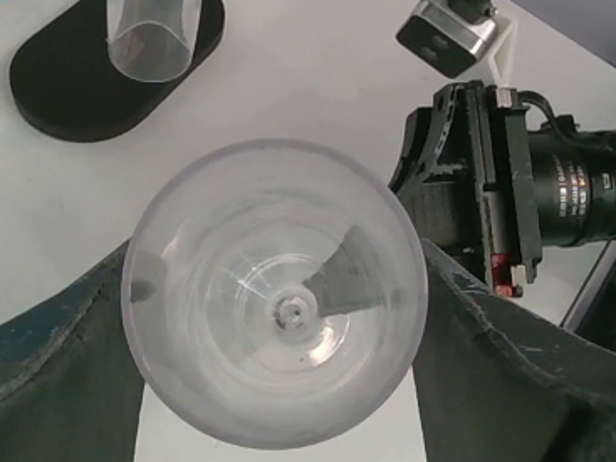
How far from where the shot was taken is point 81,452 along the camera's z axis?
9.3 centimetres

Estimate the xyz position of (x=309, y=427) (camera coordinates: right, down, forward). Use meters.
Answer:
(0.000, 0.033, 0.112)

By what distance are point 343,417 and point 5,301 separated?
0.40 meters

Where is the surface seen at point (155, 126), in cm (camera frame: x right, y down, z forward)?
(-12.8, -8.8, 54.1)

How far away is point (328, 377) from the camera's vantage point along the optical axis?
0.12m

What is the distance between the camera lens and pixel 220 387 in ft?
0.37

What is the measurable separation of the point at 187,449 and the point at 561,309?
0.31 m

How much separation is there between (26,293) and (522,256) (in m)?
0.33

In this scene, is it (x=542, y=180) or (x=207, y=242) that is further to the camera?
(x=542, y=180)

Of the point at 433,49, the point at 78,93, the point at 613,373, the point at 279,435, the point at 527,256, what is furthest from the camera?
the point at 78,93

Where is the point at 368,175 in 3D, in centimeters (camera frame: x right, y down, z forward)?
(1.0, -1.0, 11.4)

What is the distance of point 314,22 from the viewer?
25.14 inches

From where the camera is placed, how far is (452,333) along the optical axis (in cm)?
10.5

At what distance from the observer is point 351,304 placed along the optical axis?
0.12m

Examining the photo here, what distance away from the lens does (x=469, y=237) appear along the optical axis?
0.989 ft

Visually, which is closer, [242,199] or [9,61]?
[242,199]

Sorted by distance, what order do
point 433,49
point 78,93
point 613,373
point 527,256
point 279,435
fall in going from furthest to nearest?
1. point 78,93
2. point 433,49
3. point 527,256
4. point 279,435
5. point 613,373

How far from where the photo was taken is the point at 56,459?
83mm

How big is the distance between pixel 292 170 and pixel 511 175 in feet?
0.66

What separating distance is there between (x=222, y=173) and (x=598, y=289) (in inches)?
20.00

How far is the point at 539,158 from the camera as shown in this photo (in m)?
0.30

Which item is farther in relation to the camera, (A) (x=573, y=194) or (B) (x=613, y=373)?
(A) (x=573, y=194)

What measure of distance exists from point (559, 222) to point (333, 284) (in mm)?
224
